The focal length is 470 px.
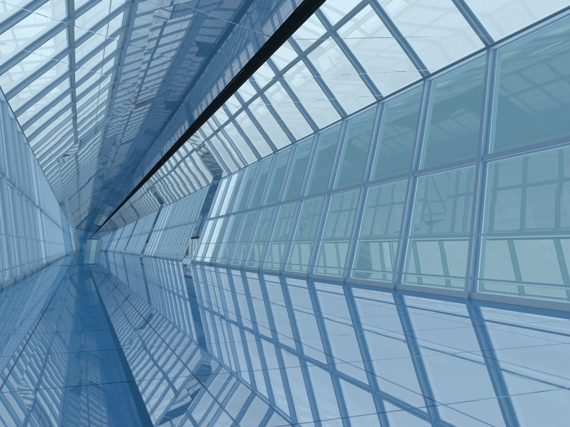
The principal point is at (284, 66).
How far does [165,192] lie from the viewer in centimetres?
2927

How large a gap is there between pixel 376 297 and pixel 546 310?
7.89ft

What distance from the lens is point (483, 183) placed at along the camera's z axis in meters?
8.16

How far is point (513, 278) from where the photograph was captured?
43833mm

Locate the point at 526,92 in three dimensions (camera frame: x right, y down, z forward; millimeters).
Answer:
(26702, 2792, 52151)

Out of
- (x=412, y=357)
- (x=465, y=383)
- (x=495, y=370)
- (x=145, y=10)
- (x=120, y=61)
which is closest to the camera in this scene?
(x=465, y=383)

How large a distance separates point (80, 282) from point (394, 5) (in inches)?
351

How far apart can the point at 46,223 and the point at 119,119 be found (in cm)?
1041

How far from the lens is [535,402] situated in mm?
2324

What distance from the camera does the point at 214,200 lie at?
22579mm

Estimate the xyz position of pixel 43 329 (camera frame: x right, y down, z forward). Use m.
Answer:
(-2.18, 2.38, 4.26)

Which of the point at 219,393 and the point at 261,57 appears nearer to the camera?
the point at 219,393

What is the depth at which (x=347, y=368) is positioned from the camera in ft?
9.67

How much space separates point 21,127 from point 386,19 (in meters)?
14.0

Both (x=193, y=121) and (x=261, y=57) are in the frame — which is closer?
(x=261, y=57)

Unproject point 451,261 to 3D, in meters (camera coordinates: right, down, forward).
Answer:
(14.64, 17.07, 41.38)

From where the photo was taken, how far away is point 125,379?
267 cm

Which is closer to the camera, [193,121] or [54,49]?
[54,49]

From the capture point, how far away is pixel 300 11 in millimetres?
6328

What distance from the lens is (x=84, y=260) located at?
2729cm

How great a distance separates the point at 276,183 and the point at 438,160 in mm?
17551

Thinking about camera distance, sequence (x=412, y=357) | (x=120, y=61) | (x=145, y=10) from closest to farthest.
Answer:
(x=412, y=357)
(x=145, y=10)
(x=120, y=61)

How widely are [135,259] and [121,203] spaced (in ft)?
17.6
